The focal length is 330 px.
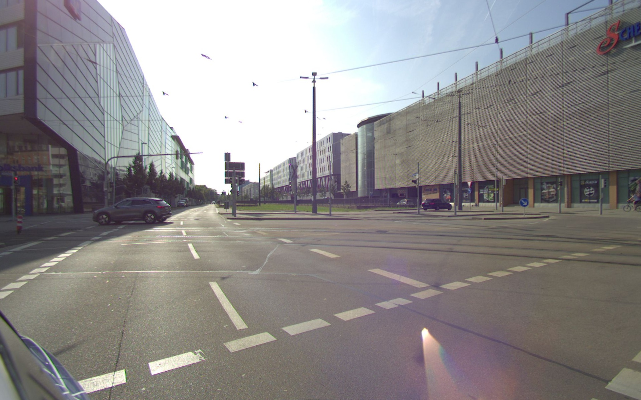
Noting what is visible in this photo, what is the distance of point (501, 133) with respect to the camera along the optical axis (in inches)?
2128

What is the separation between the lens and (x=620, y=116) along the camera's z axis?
125 ft

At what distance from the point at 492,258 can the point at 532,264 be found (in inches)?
33.9

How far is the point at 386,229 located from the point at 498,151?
47.8 meters

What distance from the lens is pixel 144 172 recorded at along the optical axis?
1511 inches

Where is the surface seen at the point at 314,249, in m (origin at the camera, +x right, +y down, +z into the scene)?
(-0.01, 1.38, 9.39)

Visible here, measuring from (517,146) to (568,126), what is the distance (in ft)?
25.3

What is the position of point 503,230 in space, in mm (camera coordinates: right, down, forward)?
(8091, 1309, 14316)

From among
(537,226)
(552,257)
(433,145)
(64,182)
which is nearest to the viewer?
(552,257)

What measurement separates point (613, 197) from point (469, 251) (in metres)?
43.6

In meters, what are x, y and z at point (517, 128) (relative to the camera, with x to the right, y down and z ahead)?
(31.03, -10.48, 51.02)

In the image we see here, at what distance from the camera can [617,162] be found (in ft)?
125

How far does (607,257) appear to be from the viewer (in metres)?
7.32

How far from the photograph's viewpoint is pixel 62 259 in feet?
27.2

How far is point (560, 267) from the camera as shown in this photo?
251 inches

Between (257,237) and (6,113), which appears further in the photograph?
(6,113)

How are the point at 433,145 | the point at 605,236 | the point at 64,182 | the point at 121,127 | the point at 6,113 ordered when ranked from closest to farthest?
the point at 605,236 < the point at 6,113 < the point at 64,182 < the point at 121,127 < the point at 433,145

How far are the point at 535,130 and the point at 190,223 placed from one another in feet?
163

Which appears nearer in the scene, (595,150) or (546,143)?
(595,150)

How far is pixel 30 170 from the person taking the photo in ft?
115

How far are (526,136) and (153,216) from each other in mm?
51723

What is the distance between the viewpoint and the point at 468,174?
60.3 meters

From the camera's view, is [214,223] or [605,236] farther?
[214,223]
